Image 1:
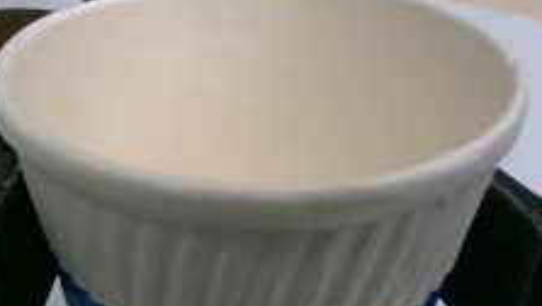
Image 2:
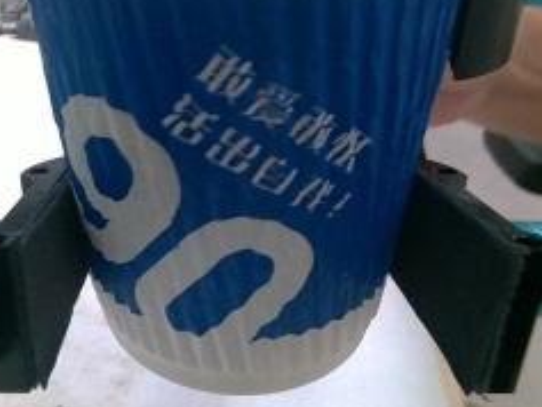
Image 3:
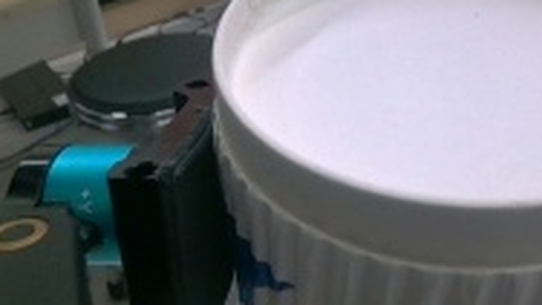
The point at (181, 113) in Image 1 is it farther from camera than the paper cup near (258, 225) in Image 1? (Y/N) Y.
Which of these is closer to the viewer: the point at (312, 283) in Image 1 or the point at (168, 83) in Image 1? The point at (312, 283) in Image 1.
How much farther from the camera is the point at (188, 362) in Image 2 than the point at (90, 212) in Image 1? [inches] 1.1 inches.
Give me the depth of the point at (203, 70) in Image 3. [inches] 47.0 inches.
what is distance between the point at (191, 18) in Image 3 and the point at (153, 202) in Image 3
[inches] 110.9 inches.
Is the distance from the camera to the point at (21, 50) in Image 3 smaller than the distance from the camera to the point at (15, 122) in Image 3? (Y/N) Y.
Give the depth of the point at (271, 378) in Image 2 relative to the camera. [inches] 3.5 inches.
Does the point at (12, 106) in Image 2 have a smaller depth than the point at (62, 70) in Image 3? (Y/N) Y.
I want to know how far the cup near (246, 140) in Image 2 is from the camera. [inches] 2.6 inches.
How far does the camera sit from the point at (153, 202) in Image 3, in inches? 3.1 inches.
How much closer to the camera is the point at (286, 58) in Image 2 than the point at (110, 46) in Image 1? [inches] 1.2 inches.
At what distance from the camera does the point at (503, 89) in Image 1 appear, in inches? 3.1 inches.
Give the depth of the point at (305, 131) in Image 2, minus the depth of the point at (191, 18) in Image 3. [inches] -108.1 inches.
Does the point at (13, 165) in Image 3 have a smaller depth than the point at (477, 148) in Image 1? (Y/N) N.
